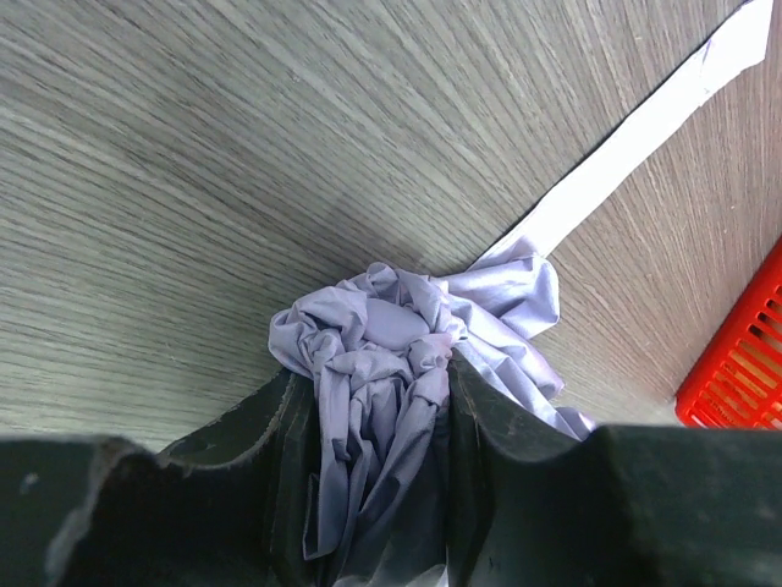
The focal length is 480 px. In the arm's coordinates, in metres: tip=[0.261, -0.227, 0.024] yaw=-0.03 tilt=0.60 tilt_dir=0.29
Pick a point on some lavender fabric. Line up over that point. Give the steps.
Lavender fabric: pixel (373, 336)
Where the gripper would land: (357, 326)
Offset right in the image: about -0.010 m, after correcting for the viewing angle (in raw pixels, the point is right of the landing spot)
Offset up in the image: about 0.024 m, after correcting for the viewing angle (in raw pixels, the point is below the landing spot)
Image right, in the arm's axes = (cos(yaw), sin(yaw)) = (cos(-0.03), sin(-0.03)) = (1.000, -0.030)
Image up, in the arm's axes = (-sin(yaw), cos(yaw)) = (0.030, 1.000)
Move = offset right * image right + offset up * image up = -0.010 * (1.000, -0.030) + 0.024 * (0.030, 1.000) = (-0.009, 0.024) m
Goal = tip + move = (0.261, -0.227) + (-0.009, 0.024) = (0.252, -0.203) m
Length of the move = sqrt((-0.009)^2 + 0.024^2) = 0.026 m
Lined up before the move (within 0.02 m)? 0.026 >= 0.02, so no
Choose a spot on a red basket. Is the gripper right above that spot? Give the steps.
Red basket: pixel (731, 390)
Where the gripper would land: (357, 326)
Offset right in the image: about 0.367 m
Offset up in the image: about -0.239 m
Image right, in the arm's axes = (cos(yaw), sin(yaw)) = (cos(-0.03), sin(-0.03)) = (1.000, -0.030)
Image up, in the arm's axes = (-sin(yaw), cos(yaw)) = (0.030, 1.000)
Move = offset right * image right + offset up * image up = 0.367 * (1.000, -0.030) + (-0.239) * (0.030, 1.000) = (0.360, -0.250) m
Goal = tip + move = (0.261, -0.227) + (0.360, -0.250) = (0.621, -0.477) m
Length of the move = sqrt(0.360^2 + (-0.250)^2) = 0.438 m
Lined up (within 0.02 m)? 0.438 >= 0.02, so no
